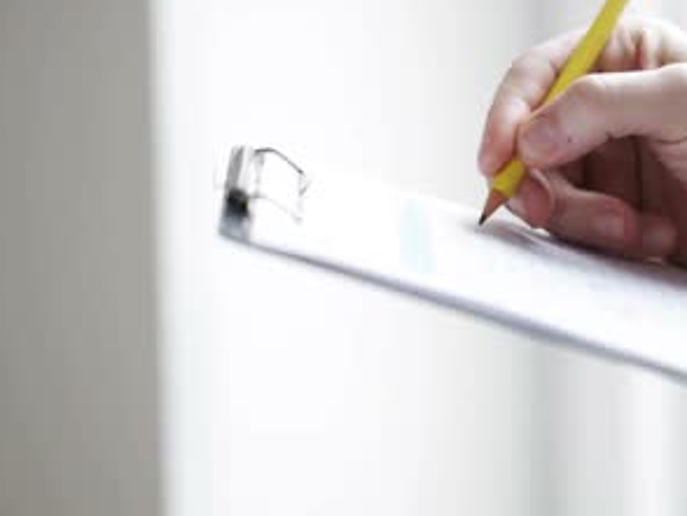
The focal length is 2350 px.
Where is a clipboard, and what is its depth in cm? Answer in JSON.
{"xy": [550, 286], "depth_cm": 79.5}
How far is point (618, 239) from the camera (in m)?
0.936
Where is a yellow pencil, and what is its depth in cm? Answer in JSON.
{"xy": [597, 36], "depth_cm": 92.5}
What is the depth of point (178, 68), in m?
0.966
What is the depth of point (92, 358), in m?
0.989
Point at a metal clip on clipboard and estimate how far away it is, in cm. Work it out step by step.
Pixel: (262, 180)
Endpoints: (225, 176), (307, 187)
Apparent span = √((307 − 225)² + (187 − 176)²) = 83 px
True span ≈ 2.7 cm
Distance from the camera = focal length × true span ÷ apparent span = 2350 × 2.7 ÷ 83 = 76.4 cm
